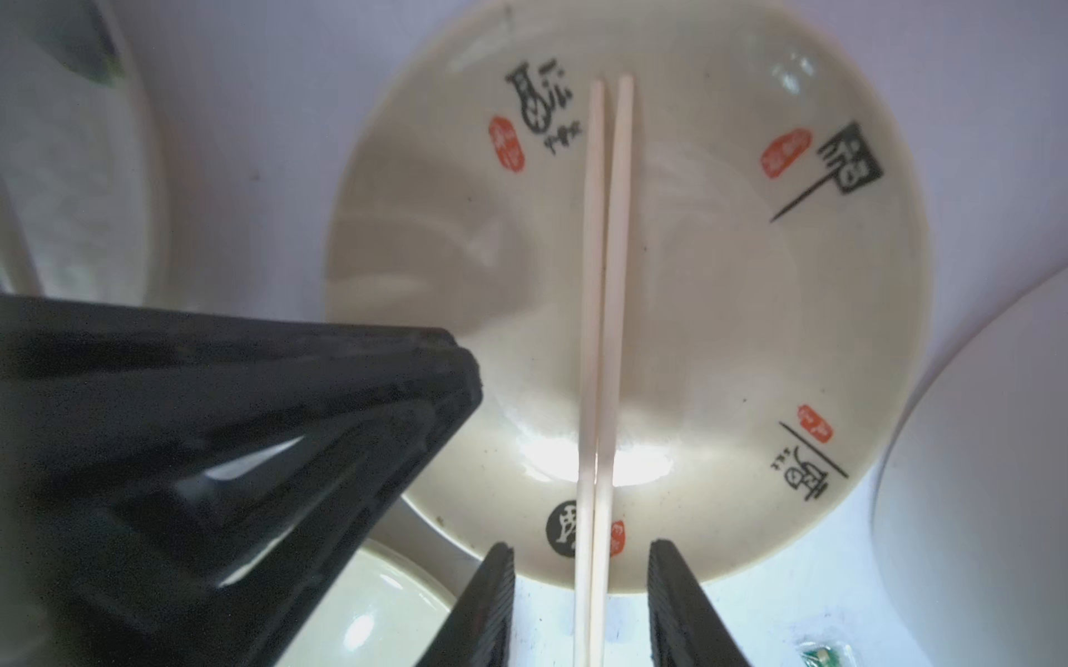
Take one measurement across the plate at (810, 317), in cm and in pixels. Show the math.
Real span ≈ 15.3 cm
Edge pixels: (326, 296), (929, 296)
Span in pixels = 929 − 326 = 603 px
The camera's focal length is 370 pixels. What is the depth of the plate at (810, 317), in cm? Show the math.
Distance = focal length × real span / span in pixels = 370 × 15.3 / 603 = 9.4 cm
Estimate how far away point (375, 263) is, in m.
0.10
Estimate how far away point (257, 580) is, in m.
0.07
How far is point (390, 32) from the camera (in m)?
0.10
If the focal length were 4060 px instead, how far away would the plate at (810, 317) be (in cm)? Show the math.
Distance = focal length × real span / span in pixels = 4060 × 15.3 / 603 = 103.0 cm
